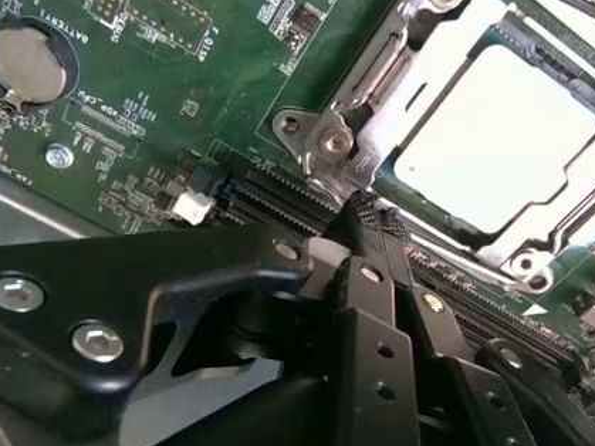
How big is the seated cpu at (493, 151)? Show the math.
Actual size ≈ 4.3 cm
Edge pixels: (447, 212), (550, 78)
Size in the image = √((550 − 447)² + (212 − 78)²) = 169 px
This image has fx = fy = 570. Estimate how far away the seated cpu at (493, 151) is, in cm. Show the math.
Distance = focal length × actual size ÷ size in the image = 570 × 4.3 ÷ 169 = 14.5 cm
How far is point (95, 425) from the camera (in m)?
0.069
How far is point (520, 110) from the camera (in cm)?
14.2
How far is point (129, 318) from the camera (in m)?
0.076
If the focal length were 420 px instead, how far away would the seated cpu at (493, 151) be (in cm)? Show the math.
Distance = focal length × actual size ÷ size in the image = 420 × 4.3 ÷ 169 = 10.7 cm
